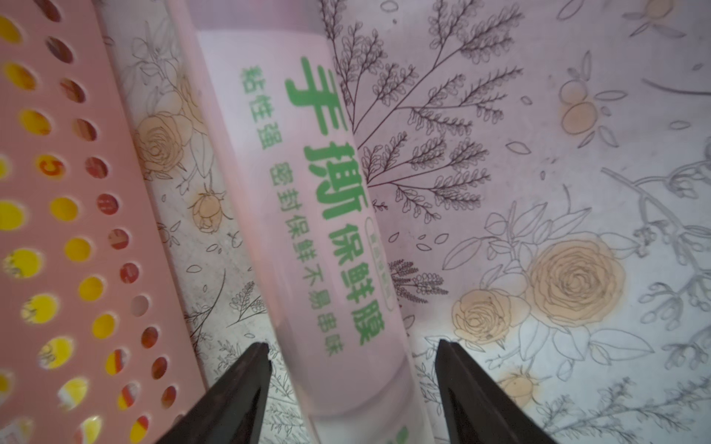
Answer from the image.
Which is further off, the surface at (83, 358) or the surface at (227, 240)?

the surface at (227, 240)

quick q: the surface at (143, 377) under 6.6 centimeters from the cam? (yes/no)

no

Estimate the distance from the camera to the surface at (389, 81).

10.8 centimeters

